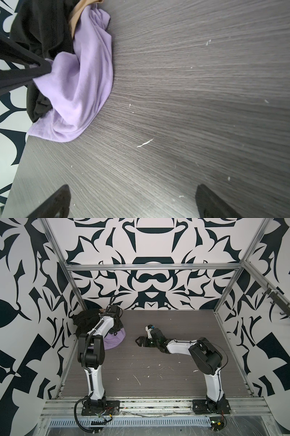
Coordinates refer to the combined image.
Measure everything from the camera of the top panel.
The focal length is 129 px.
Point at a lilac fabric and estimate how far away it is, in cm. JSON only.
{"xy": [88, 80], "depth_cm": 19.8}
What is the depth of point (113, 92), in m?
0.21
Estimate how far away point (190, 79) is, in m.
0.14
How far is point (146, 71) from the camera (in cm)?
17.7
